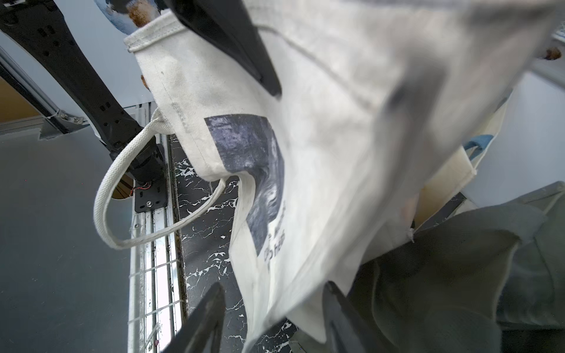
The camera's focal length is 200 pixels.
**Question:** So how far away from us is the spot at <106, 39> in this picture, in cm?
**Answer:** Depth: 53.2 cm.

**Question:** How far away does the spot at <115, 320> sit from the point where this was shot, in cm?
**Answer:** Approximately 35.6 cm.

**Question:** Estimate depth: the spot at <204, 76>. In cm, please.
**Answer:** Roughly 16.4 cm from the viewpoint.

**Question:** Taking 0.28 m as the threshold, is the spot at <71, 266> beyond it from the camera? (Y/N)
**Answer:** Y

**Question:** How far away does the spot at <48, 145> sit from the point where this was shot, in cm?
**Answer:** Maybe 57.7 cm.

